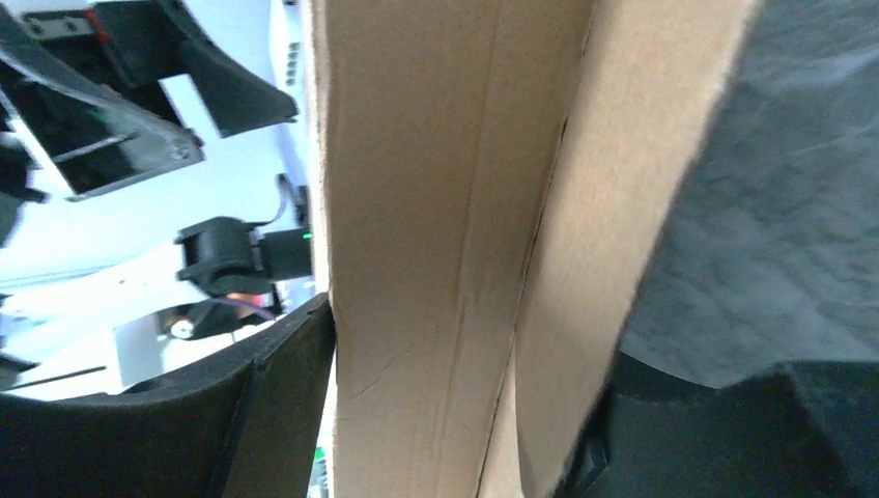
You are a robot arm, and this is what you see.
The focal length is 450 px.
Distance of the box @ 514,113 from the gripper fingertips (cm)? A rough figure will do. approx. 8 cm
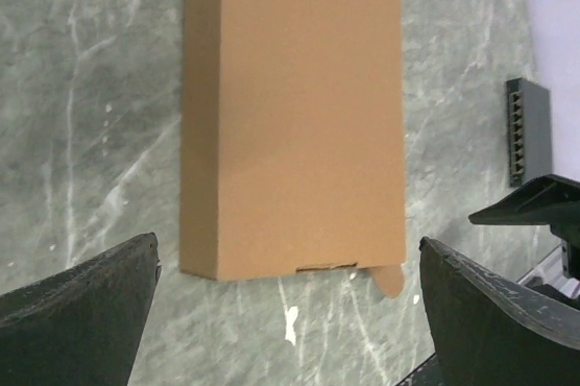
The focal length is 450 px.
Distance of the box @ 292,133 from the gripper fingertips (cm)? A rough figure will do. approx. 18 cm
